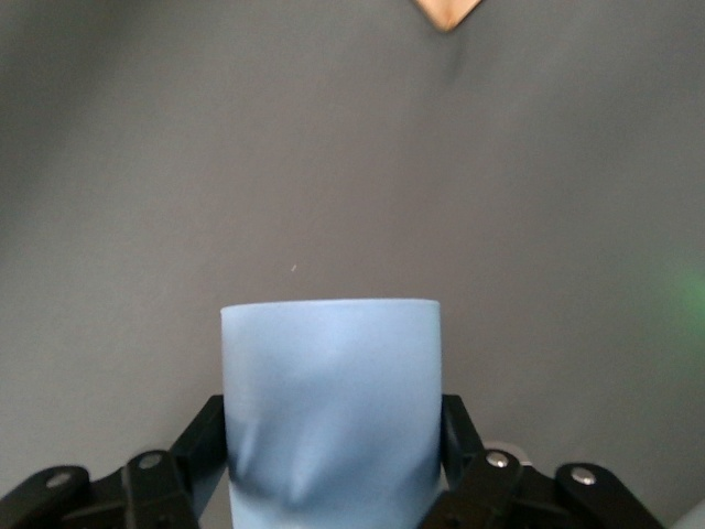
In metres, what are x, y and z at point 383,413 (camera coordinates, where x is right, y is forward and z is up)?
(0.008, 0.120, -0.041)

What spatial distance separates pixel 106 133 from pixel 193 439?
485mm

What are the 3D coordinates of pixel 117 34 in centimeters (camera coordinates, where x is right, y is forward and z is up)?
(-26.2, 46.4, 25.4)

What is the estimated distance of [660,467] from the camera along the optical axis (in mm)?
614

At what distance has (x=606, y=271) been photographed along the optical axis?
0.538 m

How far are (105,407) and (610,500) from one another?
64.9cm

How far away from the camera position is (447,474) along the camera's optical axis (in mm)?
135

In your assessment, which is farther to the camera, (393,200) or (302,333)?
(393,200)

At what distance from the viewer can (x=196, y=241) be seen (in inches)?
20.63

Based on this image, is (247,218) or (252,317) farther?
(247,218)

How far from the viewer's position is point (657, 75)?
1.569 feet

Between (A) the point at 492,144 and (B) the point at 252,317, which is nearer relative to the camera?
(B) the point at 252,317

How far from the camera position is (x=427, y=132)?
493mm

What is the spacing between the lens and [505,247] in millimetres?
528

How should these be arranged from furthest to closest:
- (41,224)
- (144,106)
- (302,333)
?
(41,224) → (144,106) → (302,333)

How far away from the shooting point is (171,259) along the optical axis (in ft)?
1.737

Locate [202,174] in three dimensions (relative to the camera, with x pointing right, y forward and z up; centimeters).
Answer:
(-18.2, 50.3, 10.8)

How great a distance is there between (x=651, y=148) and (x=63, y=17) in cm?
68.1

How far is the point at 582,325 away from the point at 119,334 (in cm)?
60.7

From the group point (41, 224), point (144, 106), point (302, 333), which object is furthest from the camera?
point (41, 224)

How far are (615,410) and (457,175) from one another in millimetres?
400

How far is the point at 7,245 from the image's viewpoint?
0.523m

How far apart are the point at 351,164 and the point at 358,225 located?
0.072m
